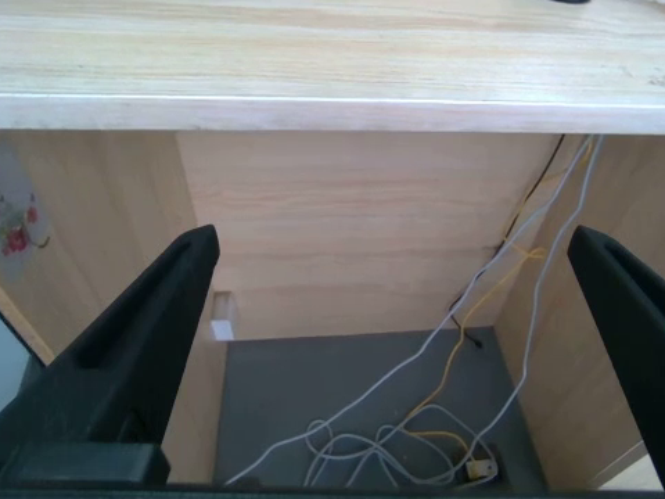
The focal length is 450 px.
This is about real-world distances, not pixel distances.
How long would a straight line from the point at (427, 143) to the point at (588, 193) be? 32.3 centimeters
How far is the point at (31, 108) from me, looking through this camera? 22.4 centimeters
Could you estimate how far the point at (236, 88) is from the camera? 23.9 centimeters
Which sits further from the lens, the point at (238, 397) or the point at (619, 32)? The point at (238, 397)
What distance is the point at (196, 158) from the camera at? 79.0 centimeters
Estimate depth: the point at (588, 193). 82.8 centimeters
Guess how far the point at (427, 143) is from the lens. 81.7 centimeters
